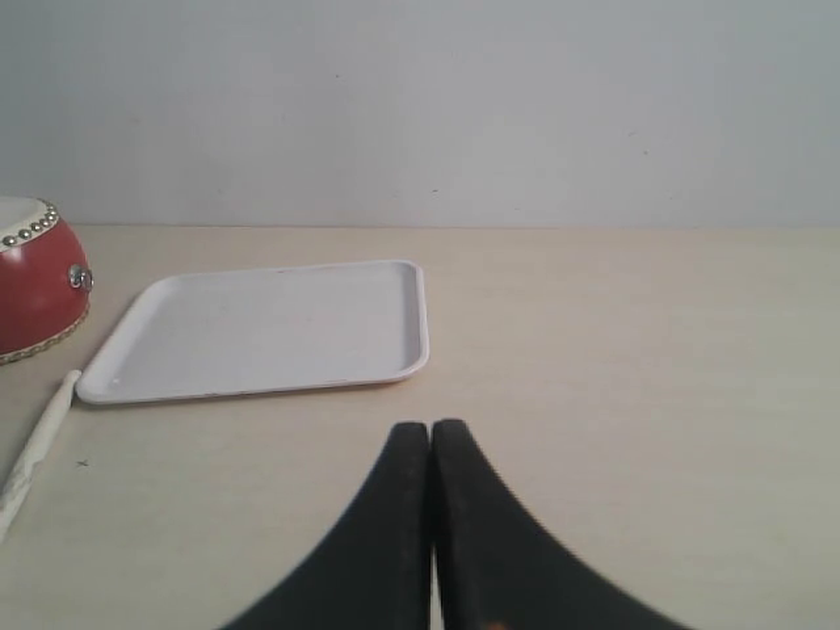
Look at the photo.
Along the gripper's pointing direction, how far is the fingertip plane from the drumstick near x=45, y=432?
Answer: 28.4 centimeters
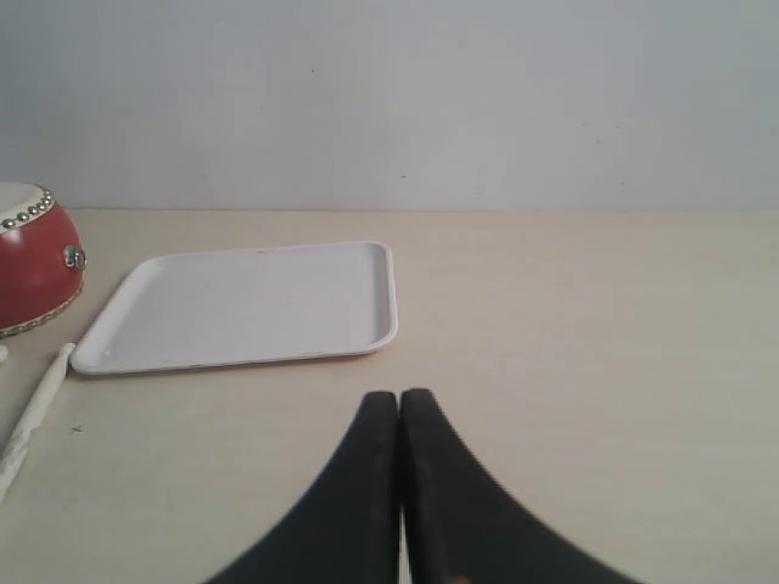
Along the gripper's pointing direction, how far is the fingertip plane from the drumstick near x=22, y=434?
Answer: 25.7 centimeters
